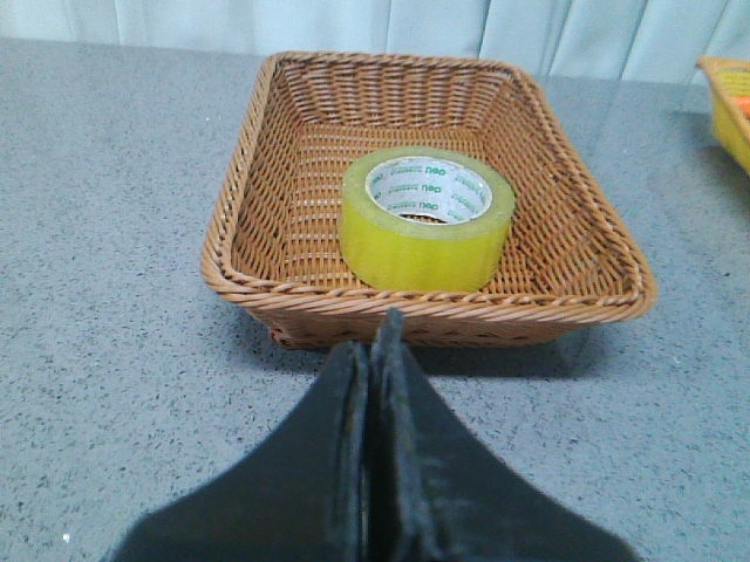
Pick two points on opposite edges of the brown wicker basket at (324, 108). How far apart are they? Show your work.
Physical size ≈ 24.1 cm
Edges: (218, 199), (605, 199)
Size in the image = 605 − 218 = 387 px
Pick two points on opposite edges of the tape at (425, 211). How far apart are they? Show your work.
Physical size ≈ 10.2 cm
Edges: (341, 215), (510, 222)
Size in the image = √((510 − 341)² + (222 − 215)²) = 169 px
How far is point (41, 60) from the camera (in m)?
0.636
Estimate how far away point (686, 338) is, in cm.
37.0
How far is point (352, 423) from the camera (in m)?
0.090
